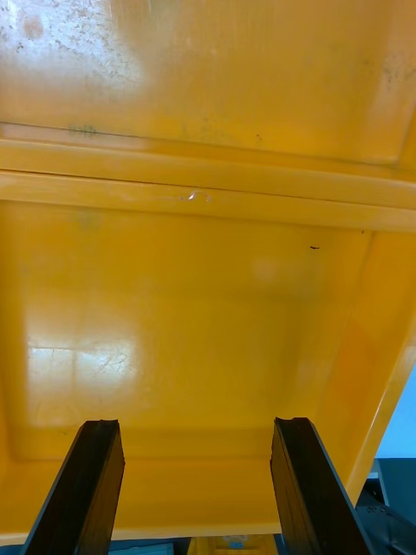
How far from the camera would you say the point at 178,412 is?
1.078ft

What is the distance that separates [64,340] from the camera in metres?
0.285

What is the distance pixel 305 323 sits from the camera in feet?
0.990

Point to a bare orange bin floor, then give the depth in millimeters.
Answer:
(191,312), 286 millimeters

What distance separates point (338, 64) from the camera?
223 millimetres

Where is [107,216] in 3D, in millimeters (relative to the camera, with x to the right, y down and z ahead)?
(-67, -38, 247)

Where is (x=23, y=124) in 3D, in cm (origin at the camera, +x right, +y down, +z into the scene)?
(-11.5, -9.4, 22.0)

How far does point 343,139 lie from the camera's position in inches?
9.54

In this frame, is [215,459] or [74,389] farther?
[215,459]

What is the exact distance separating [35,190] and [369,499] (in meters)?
0.762

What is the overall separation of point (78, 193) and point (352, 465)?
0.304 metres

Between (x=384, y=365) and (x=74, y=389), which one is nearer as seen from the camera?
(x=384, y=365)

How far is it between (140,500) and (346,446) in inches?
7.62

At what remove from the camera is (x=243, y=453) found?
1.183 feet

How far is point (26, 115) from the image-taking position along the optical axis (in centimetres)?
21.8

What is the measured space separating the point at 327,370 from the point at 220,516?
166mm

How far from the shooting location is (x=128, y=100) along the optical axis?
22.0 cm

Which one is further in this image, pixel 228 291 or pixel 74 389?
pixel 74 389
